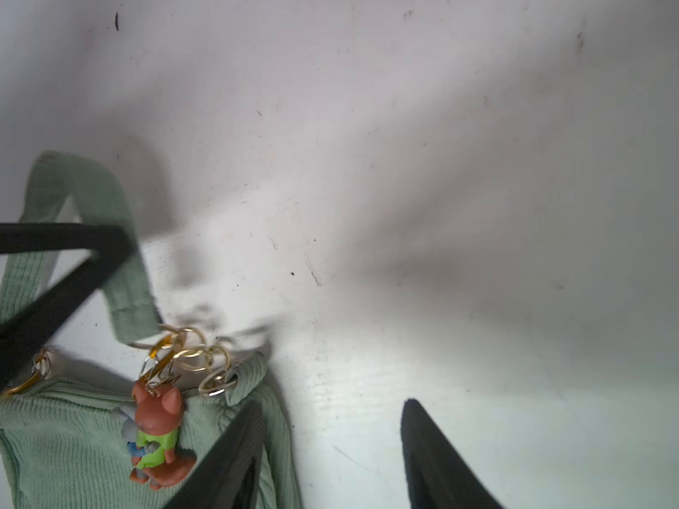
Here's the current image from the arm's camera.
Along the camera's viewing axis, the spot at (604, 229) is 11.1cm out.
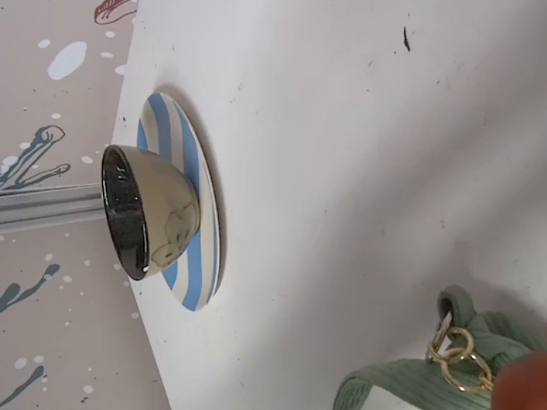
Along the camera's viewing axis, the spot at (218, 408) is 57.4cm out.
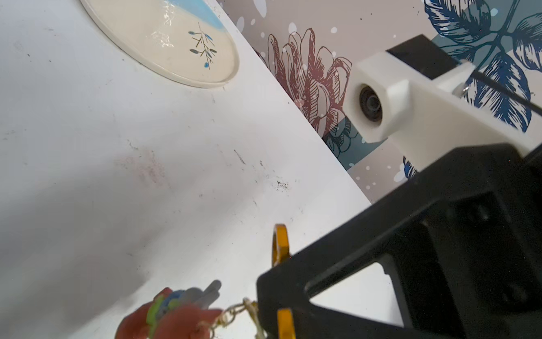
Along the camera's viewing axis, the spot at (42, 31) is 27.3cm out.
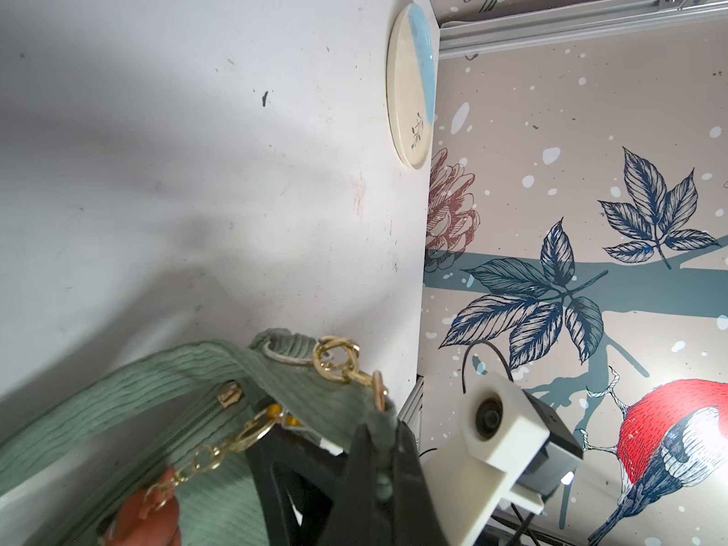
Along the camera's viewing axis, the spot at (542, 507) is 14.0cm out.
